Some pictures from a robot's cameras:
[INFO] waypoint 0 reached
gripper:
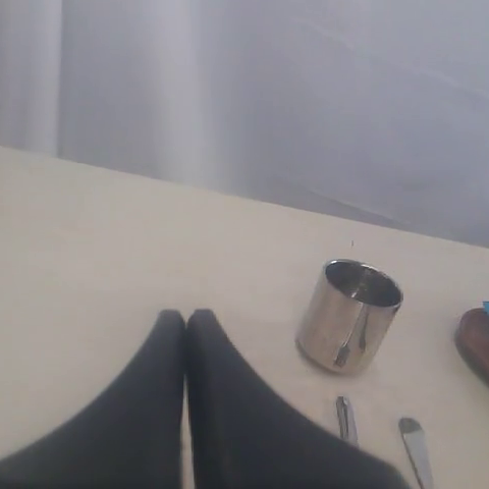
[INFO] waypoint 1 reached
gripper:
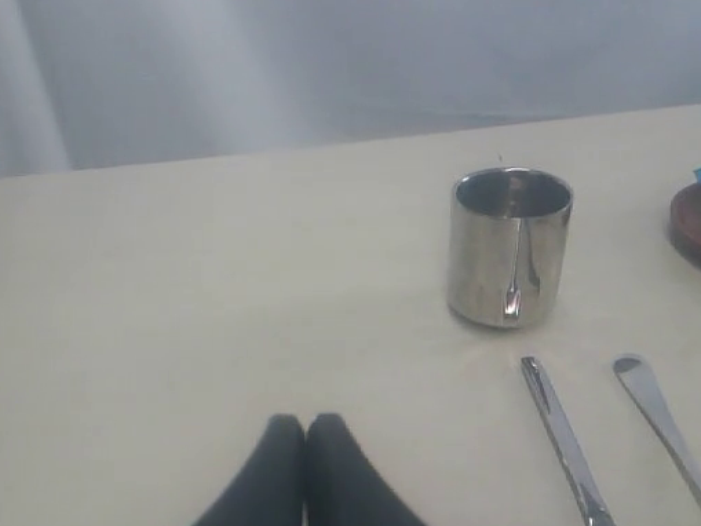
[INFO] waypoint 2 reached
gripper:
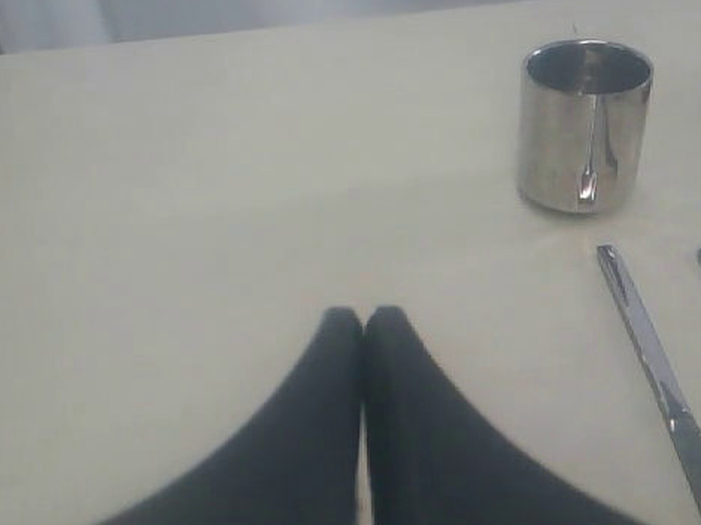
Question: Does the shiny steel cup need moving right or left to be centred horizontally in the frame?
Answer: left

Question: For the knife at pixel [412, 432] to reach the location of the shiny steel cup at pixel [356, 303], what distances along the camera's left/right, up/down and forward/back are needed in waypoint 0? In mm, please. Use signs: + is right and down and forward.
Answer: [-43, -101, +1]

